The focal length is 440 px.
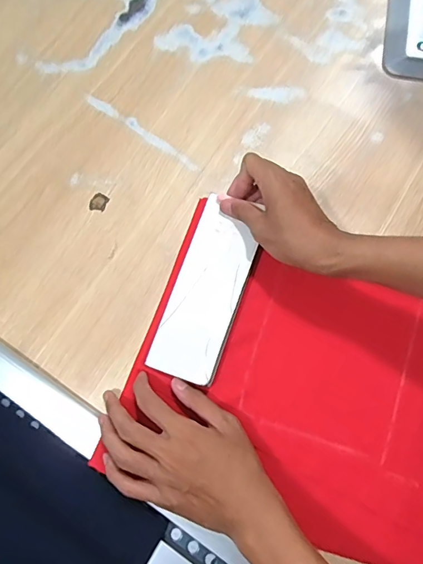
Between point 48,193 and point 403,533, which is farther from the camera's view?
point 48,193

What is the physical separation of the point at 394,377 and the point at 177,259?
0.268 meters

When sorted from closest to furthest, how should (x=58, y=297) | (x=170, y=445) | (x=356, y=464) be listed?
1. (x=170, y=445)
2. (x=356, y=464)
3. (x=58, y=297)

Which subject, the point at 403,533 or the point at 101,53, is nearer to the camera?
the point at 403,533

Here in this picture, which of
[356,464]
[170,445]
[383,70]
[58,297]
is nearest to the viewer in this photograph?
[170,445]

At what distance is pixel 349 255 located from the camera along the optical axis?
40.4cm

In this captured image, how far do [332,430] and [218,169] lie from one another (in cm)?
32.5

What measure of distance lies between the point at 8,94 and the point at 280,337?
455 mm

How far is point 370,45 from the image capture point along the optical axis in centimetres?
57.8

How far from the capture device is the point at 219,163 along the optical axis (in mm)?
544

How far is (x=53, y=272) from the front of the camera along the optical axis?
512 mm

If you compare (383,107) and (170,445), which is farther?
(383,107)

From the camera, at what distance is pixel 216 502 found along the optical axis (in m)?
0.394

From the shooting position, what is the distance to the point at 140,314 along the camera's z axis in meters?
0.498

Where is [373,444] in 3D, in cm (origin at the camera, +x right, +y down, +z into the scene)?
(16.6, 16.6, 45.2)

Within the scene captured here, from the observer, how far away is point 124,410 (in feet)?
1.411

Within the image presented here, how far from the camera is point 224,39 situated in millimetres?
596

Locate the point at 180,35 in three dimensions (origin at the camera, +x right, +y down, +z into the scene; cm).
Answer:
(-4.2, -33.3, 59.7)

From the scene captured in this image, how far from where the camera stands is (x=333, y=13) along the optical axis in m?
0.607

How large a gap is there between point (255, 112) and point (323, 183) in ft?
0.426

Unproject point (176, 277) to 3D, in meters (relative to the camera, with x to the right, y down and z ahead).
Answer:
(-0.040, -0.005, 0.504)

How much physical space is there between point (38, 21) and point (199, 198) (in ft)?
1.116

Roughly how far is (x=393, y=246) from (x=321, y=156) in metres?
0.195
